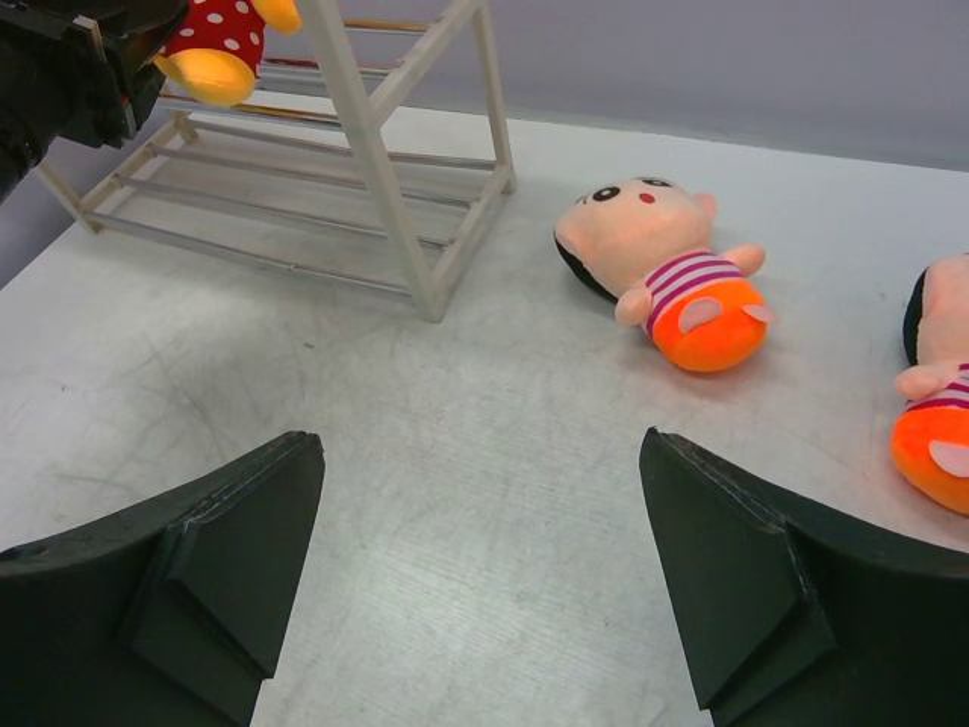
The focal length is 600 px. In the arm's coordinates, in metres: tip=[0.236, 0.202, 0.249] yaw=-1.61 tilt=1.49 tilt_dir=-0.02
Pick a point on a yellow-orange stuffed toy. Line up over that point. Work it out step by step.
Yellow-orange stuffed toy: pixel (214, 56)
Going straight down, the gripper lands at: (553, 637)
Error right in the image ~ -0.167 m
Error up in the image ~ 0.286 m
Image right, in the arm's axes = (cos(yaw), sin(yaw)) = (cos(-1.61), sin(-1.61)) = (-0.039, -0.999)
Image up, in the arm's axes = (-sin(yaw), cos(yaw)) = (0.999, -0.039)
Move = error right * image right + error up * image up = -0.167 * (-0.039, -0.999) + 0.286 * (0.999, -0.039) = (0.292, 0.156) m
Target = tip + move = (0.236, 0.202) + (0.292, 0.156) = (0.528, 0.358) m
Length of the move = sqrt(0.292**2 + 0.156**2) = 0.331 m
Lined up already (within 0.02 m)? 0.331 >= 0.02, so no
